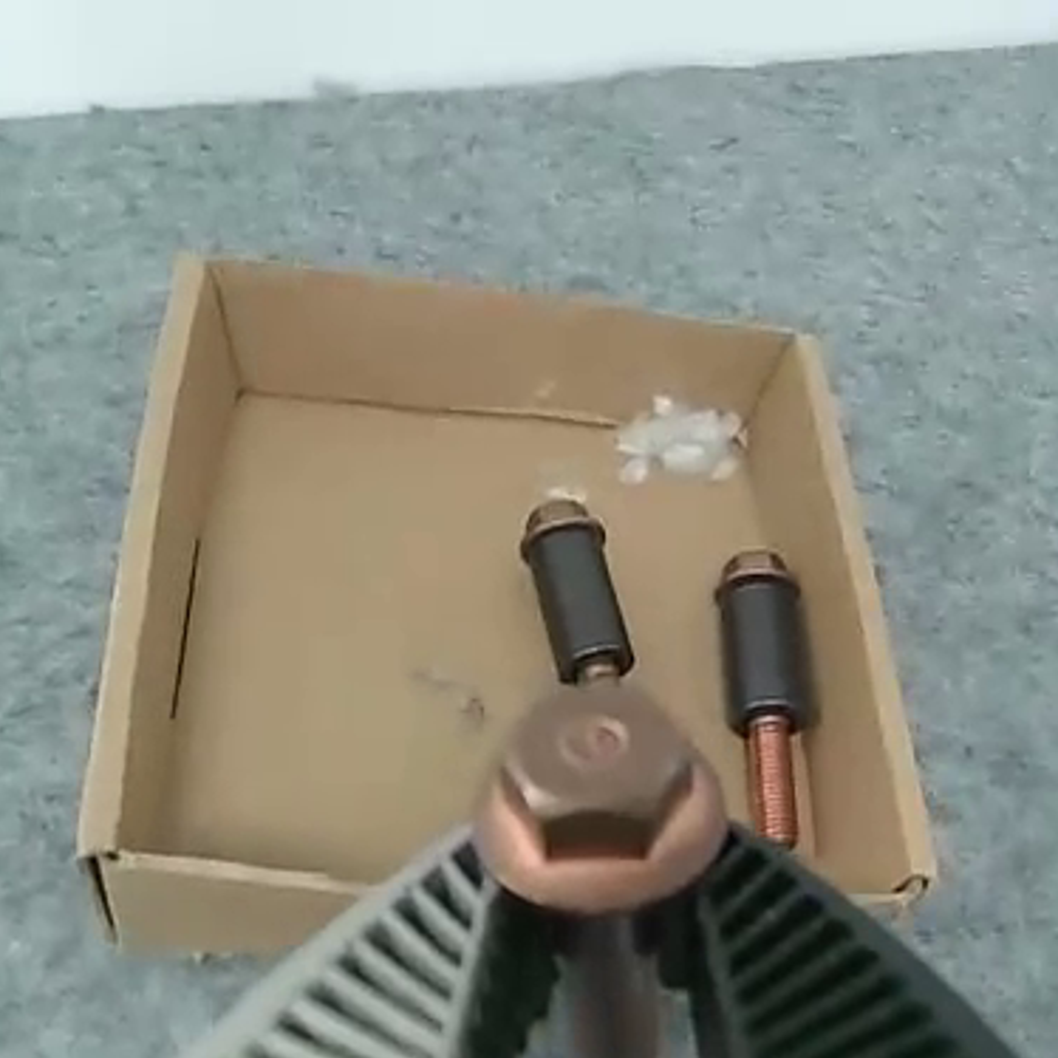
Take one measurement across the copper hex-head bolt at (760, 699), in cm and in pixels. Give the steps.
True size ≈ 2.0 cm
Edges: (725, 704), (812, 692)
Size in pixels = √((812 - 725)² + (704 - 692)²) = 88 px
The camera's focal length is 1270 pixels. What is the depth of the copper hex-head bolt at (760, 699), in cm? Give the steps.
Depth = focal length · true size / size in pixels = 1270 · 2.0 / 88 = 28.9 cm
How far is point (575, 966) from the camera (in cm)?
11.6
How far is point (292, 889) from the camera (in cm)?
22.0
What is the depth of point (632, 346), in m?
0.32
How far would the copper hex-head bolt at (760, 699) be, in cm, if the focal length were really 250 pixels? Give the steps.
Depth = focal length · true size / size in pixels = 250 · 2.0 / 88 = 5.7 cm
